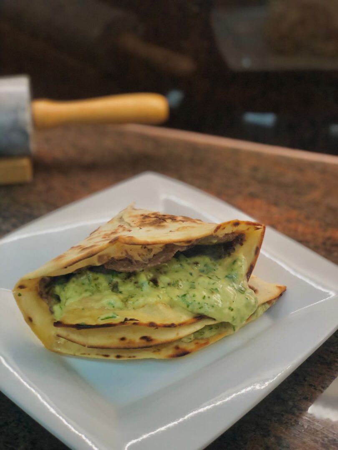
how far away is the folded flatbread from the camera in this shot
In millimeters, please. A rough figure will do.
388 mm.

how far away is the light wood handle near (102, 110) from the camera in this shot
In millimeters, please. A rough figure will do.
618 mm.

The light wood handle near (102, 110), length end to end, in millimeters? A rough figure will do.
113 mm.

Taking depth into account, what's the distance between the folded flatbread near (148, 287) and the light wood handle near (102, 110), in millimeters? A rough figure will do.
268 mm.

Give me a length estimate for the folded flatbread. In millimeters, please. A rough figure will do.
137 mm.

